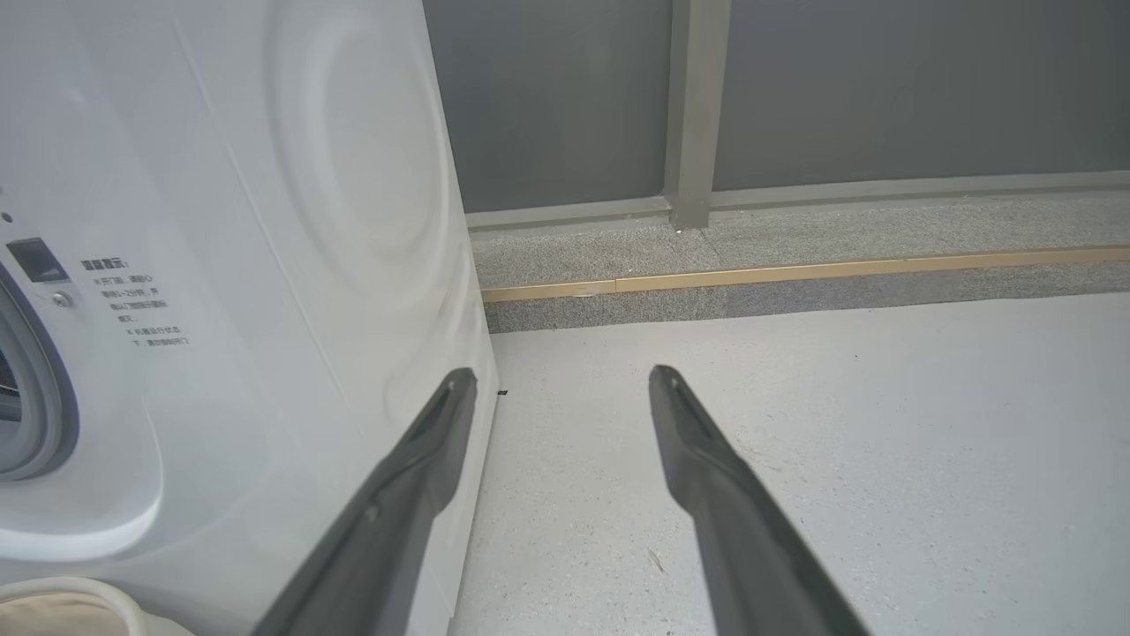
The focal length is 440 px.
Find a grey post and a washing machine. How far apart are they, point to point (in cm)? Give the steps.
Grey post: at (700, 73), depth ≈ 86.6 cm
Washing machine: at (241, 303), depth ≈ 21.0 cm
Gap in the image plane ≈ 64.7 cm
Depth gap = 86.6 − 21.0 = 65.6 cm
Straight-line distance = √(gap in the image plane² + depth gap²) = √(64.7² + 65.6²) = 92.1 cm
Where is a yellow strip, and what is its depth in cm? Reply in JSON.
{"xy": [649, 285], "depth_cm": 89.7}
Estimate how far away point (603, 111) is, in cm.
95.3
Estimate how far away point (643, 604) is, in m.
0.477
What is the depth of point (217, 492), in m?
0.265
